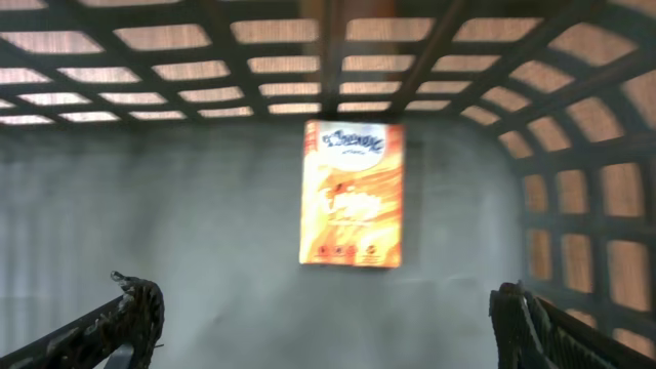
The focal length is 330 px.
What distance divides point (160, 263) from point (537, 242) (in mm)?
213

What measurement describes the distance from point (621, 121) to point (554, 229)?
0.208 ft

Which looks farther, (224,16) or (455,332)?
(455,332)

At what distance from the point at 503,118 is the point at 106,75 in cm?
18.1

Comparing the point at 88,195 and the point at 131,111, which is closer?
the point at 131,111

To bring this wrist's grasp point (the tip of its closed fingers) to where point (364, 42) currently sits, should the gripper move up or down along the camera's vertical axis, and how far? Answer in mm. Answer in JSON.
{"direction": "up", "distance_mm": 83}

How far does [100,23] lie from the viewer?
9.7 centimetres

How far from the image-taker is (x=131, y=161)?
200mm

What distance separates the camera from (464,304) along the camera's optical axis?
0.197 m

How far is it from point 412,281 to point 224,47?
159 millimetres

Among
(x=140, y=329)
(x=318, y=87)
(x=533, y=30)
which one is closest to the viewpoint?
(x=140, y=329)

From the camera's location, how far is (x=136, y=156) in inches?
7.86

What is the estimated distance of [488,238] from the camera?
19.7cm

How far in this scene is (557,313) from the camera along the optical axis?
0.237 ft

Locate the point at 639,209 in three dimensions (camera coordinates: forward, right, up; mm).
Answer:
(121, 114, -9)

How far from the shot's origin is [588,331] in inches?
2.58

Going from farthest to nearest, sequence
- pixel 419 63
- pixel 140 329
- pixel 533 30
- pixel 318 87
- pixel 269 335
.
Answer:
1. pixel 269 335
2. pixel 318 87
3. pixel 419 63
4. pixel 533 30
5. pixel 140 329

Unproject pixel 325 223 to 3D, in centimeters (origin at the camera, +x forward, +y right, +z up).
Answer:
(16.9, -0.2, -2.0)

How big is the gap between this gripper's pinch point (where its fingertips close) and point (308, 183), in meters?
0.083

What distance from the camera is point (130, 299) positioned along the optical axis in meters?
0.082

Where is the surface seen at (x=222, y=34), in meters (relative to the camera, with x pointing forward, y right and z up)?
(0.106, -0.034, 0.048)

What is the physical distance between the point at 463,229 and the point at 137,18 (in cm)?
18.6

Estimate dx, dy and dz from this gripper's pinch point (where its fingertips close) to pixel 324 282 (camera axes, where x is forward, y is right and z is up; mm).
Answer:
(103, -2, -24)

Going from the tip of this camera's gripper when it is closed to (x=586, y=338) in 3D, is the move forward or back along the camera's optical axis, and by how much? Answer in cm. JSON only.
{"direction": "back", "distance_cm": 3.2}

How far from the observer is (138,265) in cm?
19.8

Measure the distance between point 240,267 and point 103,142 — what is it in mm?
112

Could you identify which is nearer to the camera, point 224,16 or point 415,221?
point 224,16
